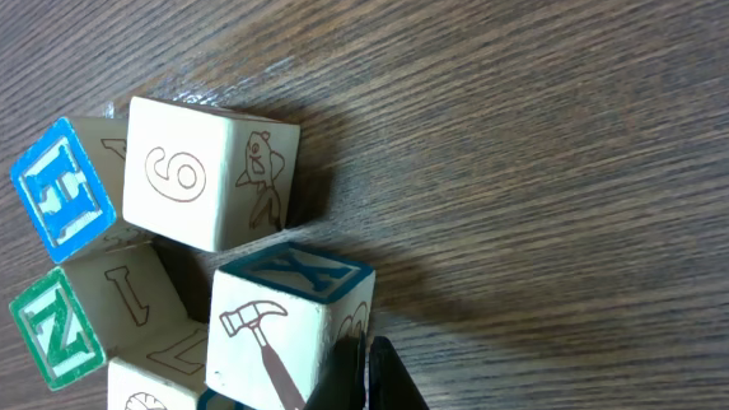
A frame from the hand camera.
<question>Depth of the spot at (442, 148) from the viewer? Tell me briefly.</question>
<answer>The camera sees the spot at (442, 148) at a depth of 10.0 centimeters.</answer>
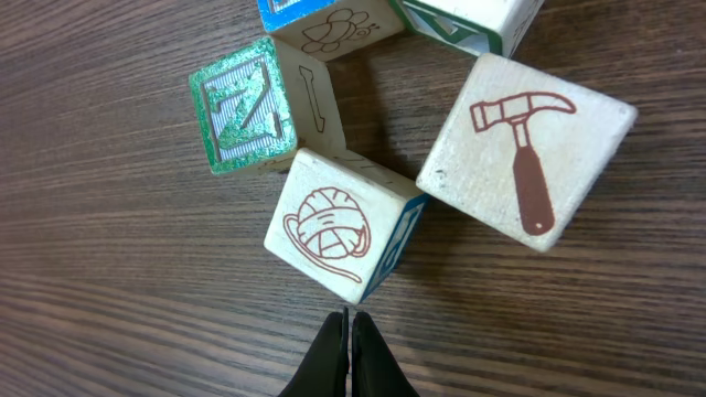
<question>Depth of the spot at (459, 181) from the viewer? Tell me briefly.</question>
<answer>The camera sees the spot at (459, 181) at a depth of 7.3 centimeters.</answer>
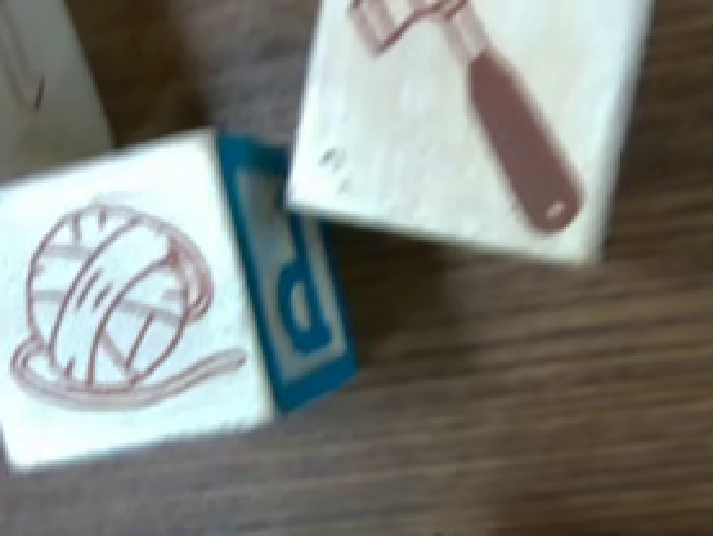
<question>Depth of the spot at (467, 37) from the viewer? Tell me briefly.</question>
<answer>The camera sees the spot at (467, 37) at a depth of 7.4 centimeters.</answer>
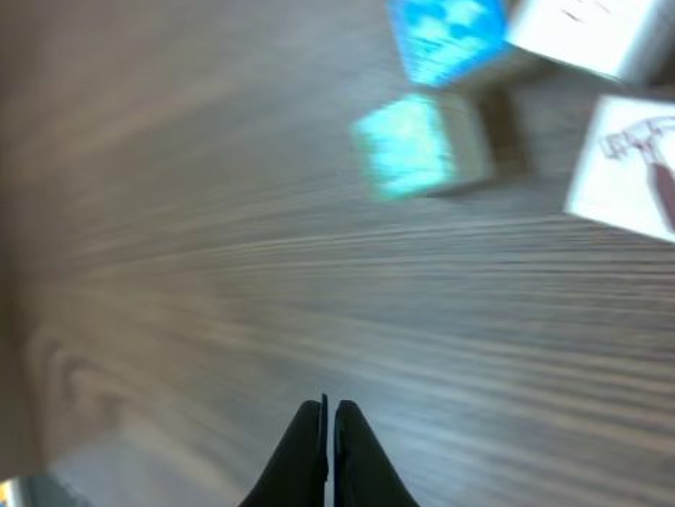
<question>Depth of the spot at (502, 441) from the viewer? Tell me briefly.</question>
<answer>The camera sees the spot at (502, 441) at a depth of 18.4 centimeters.</answer>
